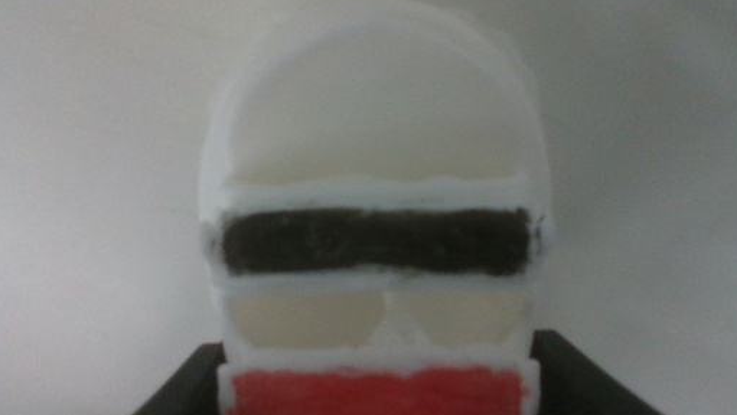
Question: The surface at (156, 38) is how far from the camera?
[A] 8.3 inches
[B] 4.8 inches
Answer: B

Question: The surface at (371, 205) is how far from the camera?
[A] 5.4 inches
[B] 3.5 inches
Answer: B

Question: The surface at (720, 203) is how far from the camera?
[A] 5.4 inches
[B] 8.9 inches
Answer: A

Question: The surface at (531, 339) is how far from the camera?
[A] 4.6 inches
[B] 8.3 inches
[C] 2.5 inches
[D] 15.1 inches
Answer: A

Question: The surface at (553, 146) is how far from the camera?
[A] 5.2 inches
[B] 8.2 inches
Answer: A

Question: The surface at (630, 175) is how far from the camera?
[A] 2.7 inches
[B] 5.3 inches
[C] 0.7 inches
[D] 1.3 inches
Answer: B

